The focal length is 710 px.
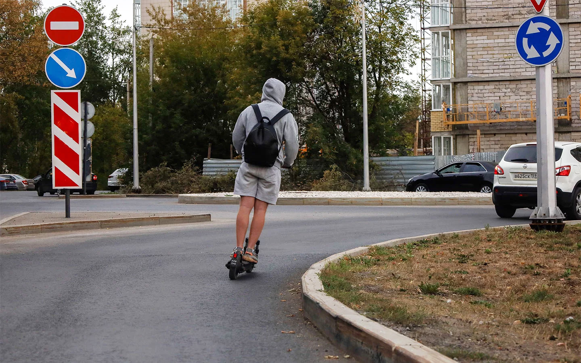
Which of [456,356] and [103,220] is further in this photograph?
[103,220]

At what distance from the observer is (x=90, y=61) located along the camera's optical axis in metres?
63.5

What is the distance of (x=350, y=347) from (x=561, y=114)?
38.8 m

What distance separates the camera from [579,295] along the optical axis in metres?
5.29

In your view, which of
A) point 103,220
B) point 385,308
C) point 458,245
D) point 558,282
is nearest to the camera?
point 385,308

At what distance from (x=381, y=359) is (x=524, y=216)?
12325 mm

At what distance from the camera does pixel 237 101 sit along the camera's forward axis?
3594 centimetres

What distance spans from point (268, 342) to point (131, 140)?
3247 cm

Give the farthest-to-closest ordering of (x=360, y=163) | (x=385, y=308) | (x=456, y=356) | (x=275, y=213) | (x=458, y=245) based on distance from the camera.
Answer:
(x=360, y=163)
(x=275, y=213)
(x=458, y=245)
(x=385, y=308)
(x=456, y=356)

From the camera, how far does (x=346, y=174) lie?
31.6 metres

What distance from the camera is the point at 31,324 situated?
4.86 meters

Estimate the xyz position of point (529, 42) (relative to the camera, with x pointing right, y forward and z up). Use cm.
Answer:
(326, 970, 191)

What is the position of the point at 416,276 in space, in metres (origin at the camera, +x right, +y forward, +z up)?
(1.12, 6.31, -0.85)

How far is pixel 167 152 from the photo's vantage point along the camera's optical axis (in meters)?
37.7

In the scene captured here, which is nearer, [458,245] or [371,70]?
[458,245]

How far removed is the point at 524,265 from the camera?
6.78 meters

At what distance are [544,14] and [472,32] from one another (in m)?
32.8

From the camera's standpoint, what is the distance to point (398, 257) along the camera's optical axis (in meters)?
7.58

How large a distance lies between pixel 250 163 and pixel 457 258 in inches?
94.8

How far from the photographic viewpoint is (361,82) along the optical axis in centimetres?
3281

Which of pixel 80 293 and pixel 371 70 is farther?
pixel 371 70

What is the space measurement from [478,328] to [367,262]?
2.94 m

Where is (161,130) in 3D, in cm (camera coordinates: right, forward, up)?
(-680, 3738, 269)
